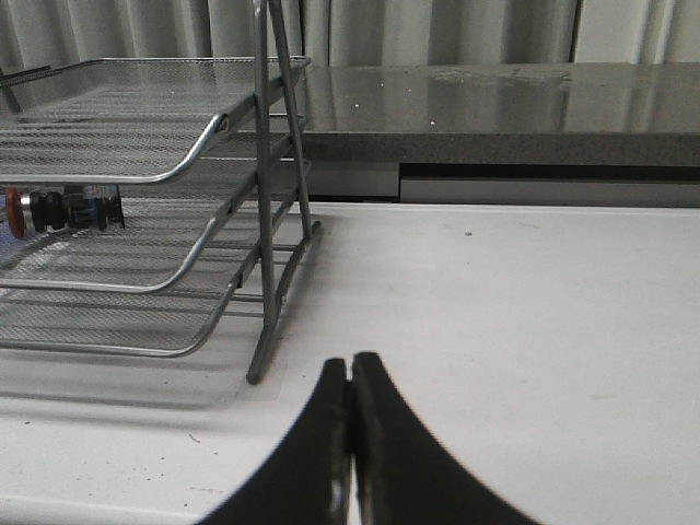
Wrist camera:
Judging by eye, the surface at (x=575, y=20) is 112.0 centimeters from the camera.
From the lens, the surface at (x=156, y=212) is about 56.2 centimeters away.
From the viewpoint of this photo, the surface at (x=80, y=330) is 42.3 centimeters away.
From where the picture was taken, the surface at (x=457, y=302) is about 47.7 centimeters away.
The scene depth at the surface at (x=48, y=59) is 125.4 centimeters.
Looking at the surface at (x=231, y=81) and the surface at (x=632, y=293), the camera sits closer to the surface at (x=632, y=293).
